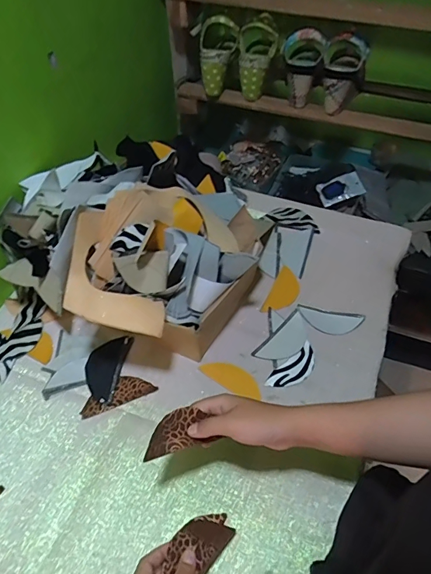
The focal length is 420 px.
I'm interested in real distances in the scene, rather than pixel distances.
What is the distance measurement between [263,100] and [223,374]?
22.48 inches

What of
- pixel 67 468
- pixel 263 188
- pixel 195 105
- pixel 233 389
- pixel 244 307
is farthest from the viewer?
pixel 263 188

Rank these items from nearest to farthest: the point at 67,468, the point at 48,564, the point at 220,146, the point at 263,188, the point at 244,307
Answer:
1. the point at 48,564
2. the point at 67,468
3. the point at 244,307
4. the point at 263,188
5. the point at 220,146

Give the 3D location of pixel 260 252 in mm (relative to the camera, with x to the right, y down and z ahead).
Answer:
(68, -53, 642)

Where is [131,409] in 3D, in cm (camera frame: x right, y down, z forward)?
(-11.9, 17.4, 60.1)

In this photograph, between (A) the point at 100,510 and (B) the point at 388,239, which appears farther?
(B) the point at 388,239

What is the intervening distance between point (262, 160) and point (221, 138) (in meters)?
0.28

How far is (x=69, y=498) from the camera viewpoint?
1.726 ft

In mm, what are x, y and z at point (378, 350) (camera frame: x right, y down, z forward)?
(253, 99, 657)

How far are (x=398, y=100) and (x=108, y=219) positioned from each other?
0.70 metres

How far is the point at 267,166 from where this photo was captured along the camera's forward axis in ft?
3.42

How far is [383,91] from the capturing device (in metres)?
0.89

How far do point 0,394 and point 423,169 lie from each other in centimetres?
103.9

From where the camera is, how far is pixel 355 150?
119.6 centimetres

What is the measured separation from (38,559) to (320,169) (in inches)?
37.32

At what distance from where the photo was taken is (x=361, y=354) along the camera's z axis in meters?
0.66

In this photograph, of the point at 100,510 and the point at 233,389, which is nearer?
the point at 100,510

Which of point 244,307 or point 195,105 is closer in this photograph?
point 244,307

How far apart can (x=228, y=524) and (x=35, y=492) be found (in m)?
0.24

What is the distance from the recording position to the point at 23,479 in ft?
1.77

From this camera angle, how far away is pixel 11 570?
47.8 centimetres

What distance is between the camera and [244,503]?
0.52 m

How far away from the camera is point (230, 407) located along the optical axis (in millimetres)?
459
